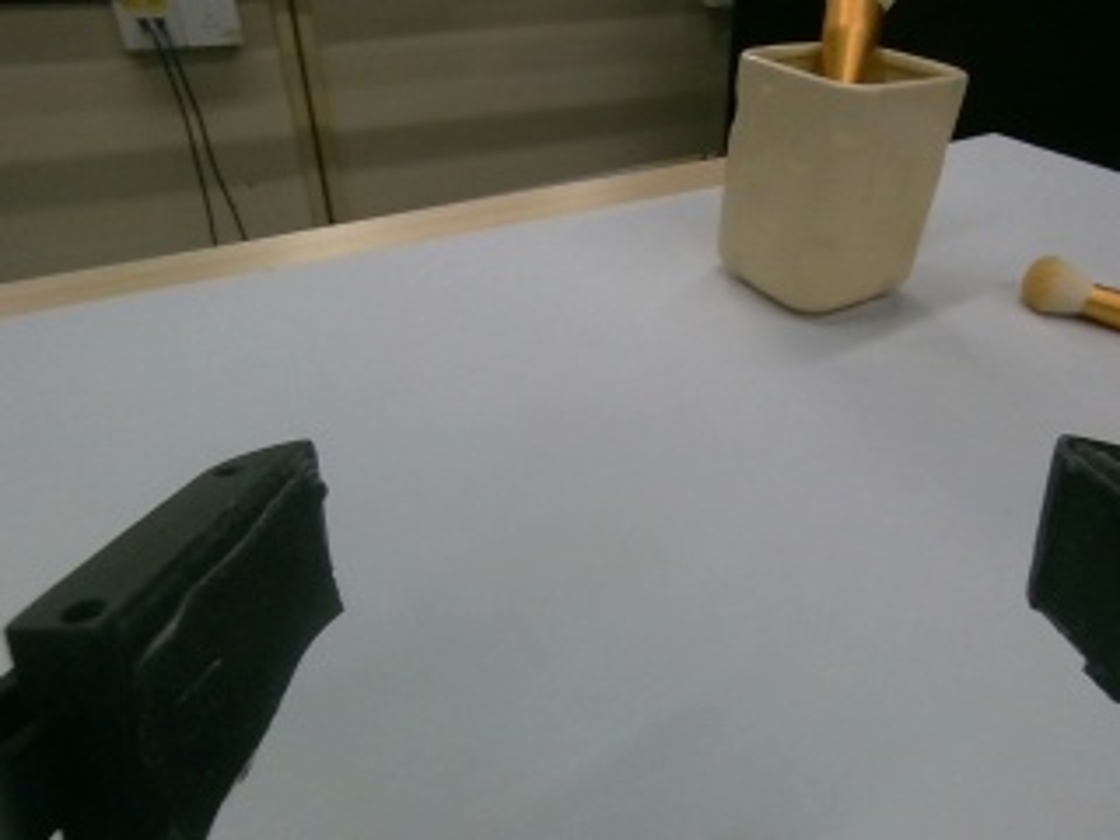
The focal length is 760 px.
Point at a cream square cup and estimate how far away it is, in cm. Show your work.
Position in the image: (834, 148)
Edge pixels: (819, 309), (851, 84)
Size in pixels = √((851 − 819)² + (309 − 84)²) = 227 px
Real size ≈ 10.0 cm
Distance = focal length × real size ÷ size in pixels = 760 × 10.0 ÷ 227 = 33.5 cm
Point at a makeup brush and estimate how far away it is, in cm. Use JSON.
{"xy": [1062, 292], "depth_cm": 37.5}
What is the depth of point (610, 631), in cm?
21.8
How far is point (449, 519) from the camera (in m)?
0.252
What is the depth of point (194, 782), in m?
0.066
